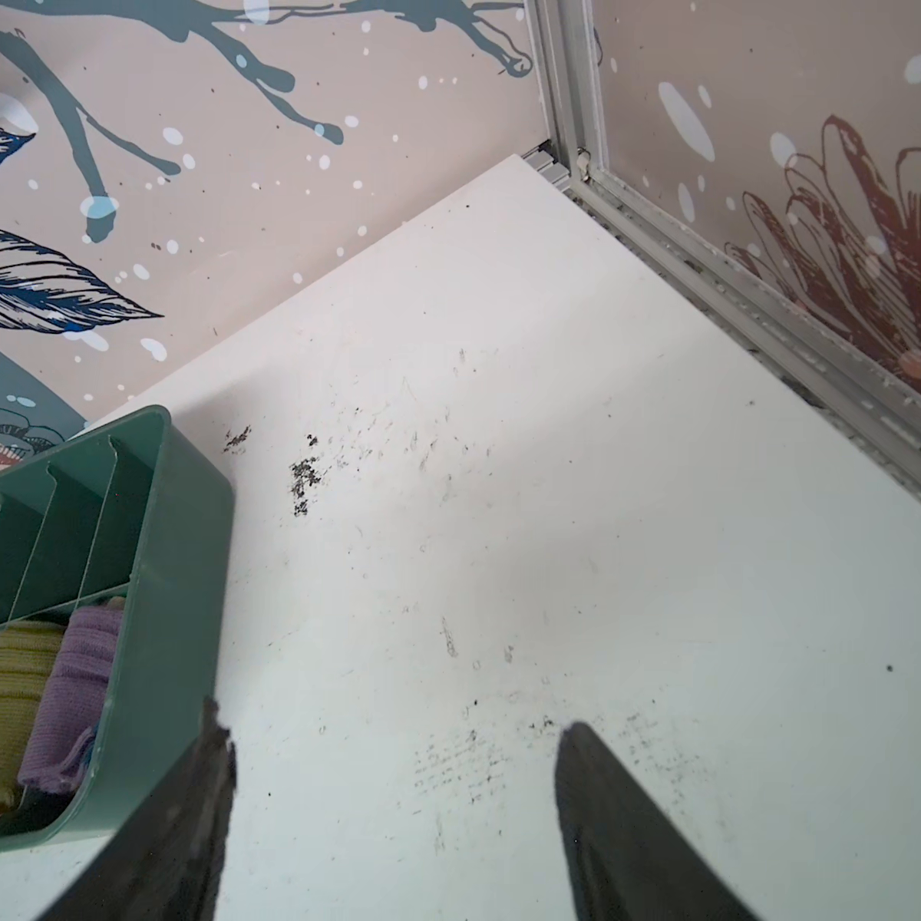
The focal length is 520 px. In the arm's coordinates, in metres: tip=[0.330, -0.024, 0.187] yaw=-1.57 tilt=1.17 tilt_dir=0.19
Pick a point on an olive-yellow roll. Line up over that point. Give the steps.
Olive-yellow roll: pixel (4, 711)
Going straight down, the gripper lands at: (558, 820)
Offset right in the picture ≈ -0.274 m
Offset up in the picture ≈ 0.053 m
Picture right, in the arm's axes = (cos(yaw), sin(yaw)) = (cos(-1.57), sin(-1.57)) = (0.001, -1.000)
Picture up, in the arm's axes = (-sin(yaw), cos(yaw)) = (1.000, 0.001)
Move = offset right · picture right + offset up · picture up = -0.274 · (0.001, -1.000) + 0.053 · (1.000, 0.001) = (0.053, 0.274) m
Goal = tip + move = (0.330, -0.024) + (0.053, 0.274) = (0.383, 0.250) m
Length of the move = √(0.053² + 0.274²) = 0.279 m
Lined up before the move (within 0.02 m)? 0.279 ≥ 0.02, so no
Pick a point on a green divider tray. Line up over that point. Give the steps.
Green divider tray: pixel (173, 607)
Going straight down, the gripper lands at: (558, 820)
Offset right in the picture ≈ -0.192 m
Offset up in the picture ≈ 0.102 m
Picture right, in the arm's axes = (cos(yaw), sin(yaw)) = (cos(-1.57), sin(-1.57)) = (0.001, -1.000)
Picture up, in the arm's axes = (-sin(yaw), cos(yaw)) = (1.000, 0.001)
Move = offset right · picture right + offset up · picture up = -0.192 · (0.001, -1.000) + 0.102 · (1.000, 0.001) = (0.102, 0.192) m
Goal = tip + move = (0.330, -0.024) + (0.102, 0.192) = (0.432, 0.168) m
Length of the move = √(0.102² + 0.192²) = 0.217 m
Lined up before the move (within 0.02 m)? 0.217 ≥ 0.02, so no
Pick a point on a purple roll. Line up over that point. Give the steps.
Purple roll: pixel (73, 693)
Going straight down, the gripper lands at: (558, 820)
Offset right in the picture ≈ -0.225 m
Offset up in the picture ≈ 0.056 m
Picture right, in the arm's axes = (cos(yaw), sin(yaw)) = (cos(-1.57), sin(-1.57)) = (0.001, -1.000)
Picture up, in the arm's axes = (-sin(yaw), cos(yaw)) = (1.000, 0.001)
Move = offset right · picture right + offset up · picture up = -0.225 · (0.001, -1.000) + 0.056 · (1.000, 0.001) = (0.056, 0.225) m
Goal = tip + move = (0.330, -0.024) + (0.056, 0.225) = (0.386, 0.201) m
Length of the move = √(0.056² + 0.225²) = 0.232 m
Lined up before the move (within 0.02 m)? 0.232 ≥ 0.02, so no
